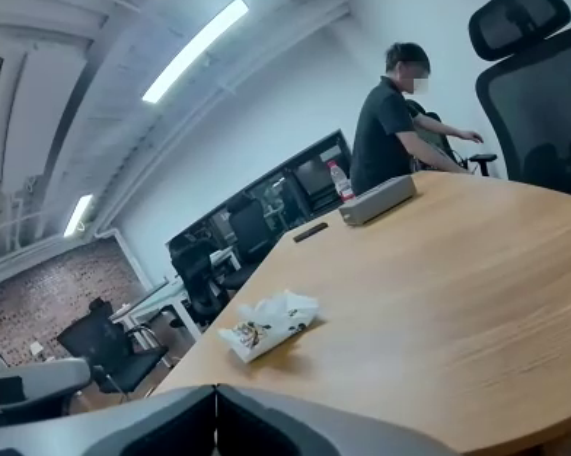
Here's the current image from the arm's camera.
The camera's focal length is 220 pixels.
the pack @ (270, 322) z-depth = 32 cm
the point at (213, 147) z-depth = 327 cm
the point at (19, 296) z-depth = 184 cm
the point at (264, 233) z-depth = 208 cm
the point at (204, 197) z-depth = 350 cm
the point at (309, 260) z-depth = 65 cm
